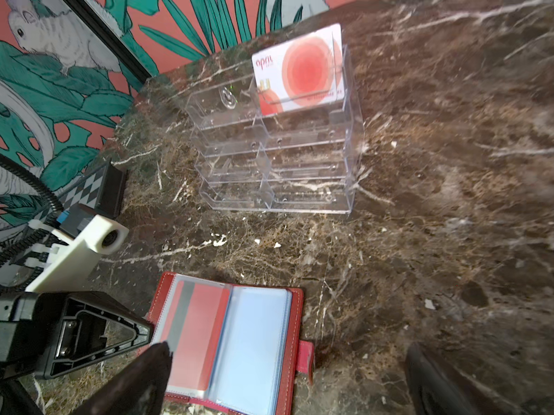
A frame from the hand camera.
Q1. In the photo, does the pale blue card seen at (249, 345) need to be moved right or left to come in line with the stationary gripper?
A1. Right

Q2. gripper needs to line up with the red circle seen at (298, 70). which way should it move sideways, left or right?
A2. Right

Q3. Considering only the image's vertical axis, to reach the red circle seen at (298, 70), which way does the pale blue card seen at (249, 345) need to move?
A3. Up

